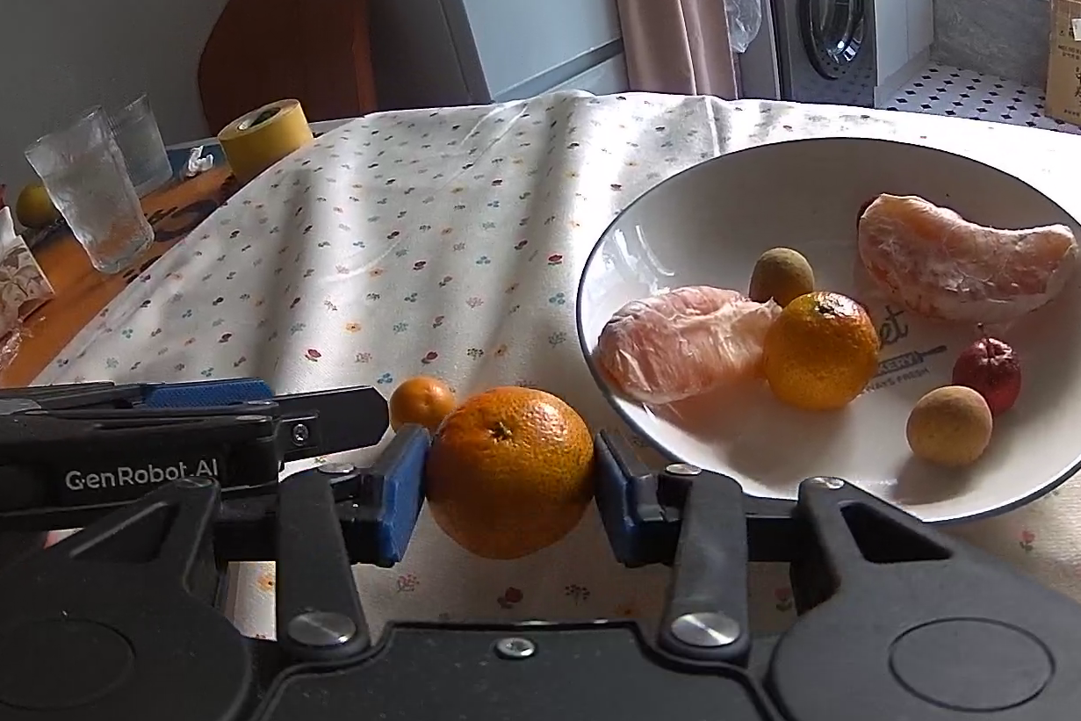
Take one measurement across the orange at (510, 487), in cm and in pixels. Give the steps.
Real span ≈ 3.4 cm
Edge pixels: (510, 386), (510, 559)
Span in the image = 559 − 386 = 173 px
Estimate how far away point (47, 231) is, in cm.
62.9
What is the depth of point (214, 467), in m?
0.12
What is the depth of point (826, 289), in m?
0.24
